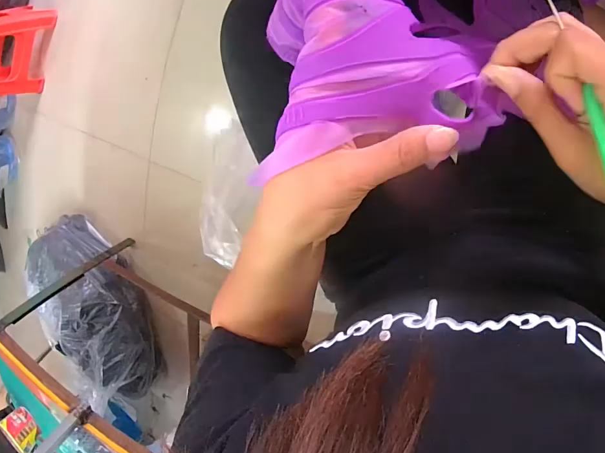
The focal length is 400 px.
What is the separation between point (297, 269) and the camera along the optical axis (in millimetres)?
267

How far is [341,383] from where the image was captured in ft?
0.70

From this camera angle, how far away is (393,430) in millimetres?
181

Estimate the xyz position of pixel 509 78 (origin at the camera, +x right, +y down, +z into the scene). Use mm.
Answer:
(102, -80, 176)

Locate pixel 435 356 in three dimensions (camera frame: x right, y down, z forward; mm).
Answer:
(77, 78, 218)

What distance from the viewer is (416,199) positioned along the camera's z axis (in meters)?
0.41

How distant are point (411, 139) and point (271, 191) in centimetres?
8.0

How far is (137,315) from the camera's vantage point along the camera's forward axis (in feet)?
4.88

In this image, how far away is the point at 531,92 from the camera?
0.17 m

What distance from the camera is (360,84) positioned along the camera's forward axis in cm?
19.0

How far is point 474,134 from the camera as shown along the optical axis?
21.7cm

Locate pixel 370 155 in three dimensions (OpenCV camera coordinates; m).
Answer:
(0.034, -0.036, 0.197)

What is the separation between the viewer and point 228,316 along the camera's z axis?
33.8 centimetres
